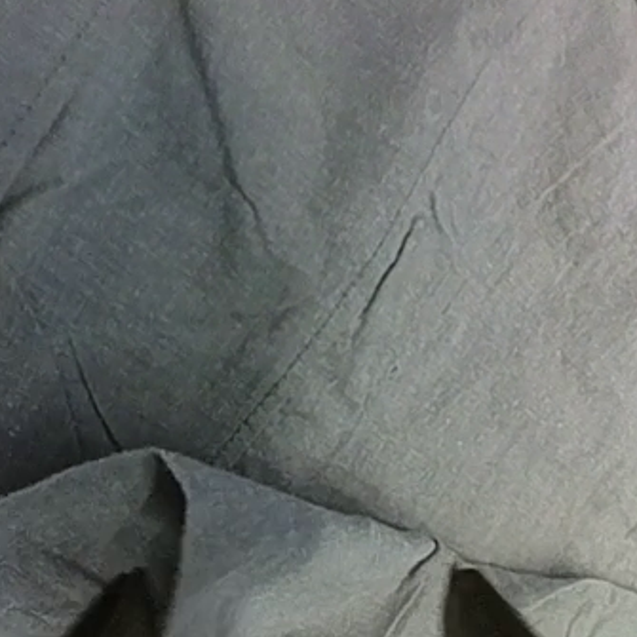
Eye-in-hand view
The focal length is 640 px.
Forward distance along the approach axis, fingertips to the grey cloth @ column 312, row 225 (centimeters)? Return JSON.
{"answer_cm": 10.7}
